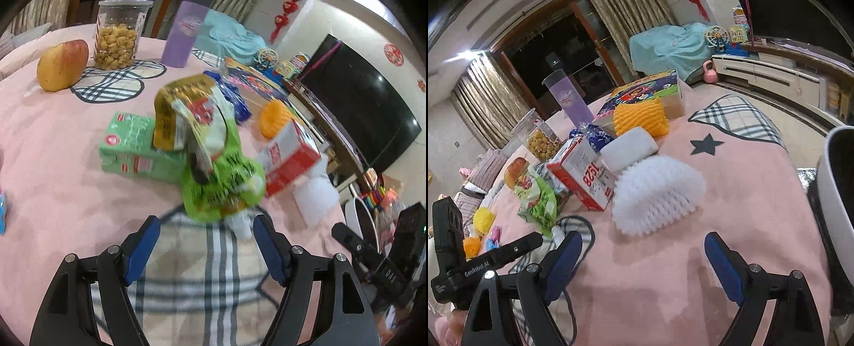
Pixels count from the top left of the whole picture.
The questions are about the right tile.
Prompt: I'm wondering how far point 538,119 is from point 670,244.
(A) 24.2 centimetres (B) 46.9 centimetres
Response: (B)

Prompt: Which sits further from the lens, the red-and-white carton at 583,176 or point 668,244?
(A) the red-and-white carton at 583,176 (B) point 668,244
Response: (A)

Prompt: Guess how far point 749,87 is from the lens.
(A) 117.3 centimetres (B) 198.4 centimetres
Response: (A)

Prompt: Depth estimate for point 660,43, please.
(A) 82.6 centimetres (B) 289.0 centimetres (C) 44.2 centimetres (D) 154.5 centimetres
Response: (D)

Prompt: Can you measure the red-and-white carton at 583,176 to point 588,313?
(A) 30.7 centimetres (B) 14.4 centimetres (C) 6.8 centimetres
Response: (B)

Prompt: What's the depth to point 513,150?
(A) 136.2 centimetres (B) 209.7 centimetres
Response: (B)

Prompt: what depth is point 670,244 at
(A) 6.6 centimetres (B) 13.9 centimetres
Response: (B)

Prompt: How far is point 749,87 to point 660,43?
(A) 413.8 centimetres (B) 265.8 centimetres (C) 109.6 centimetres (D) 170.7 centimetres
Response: (C)

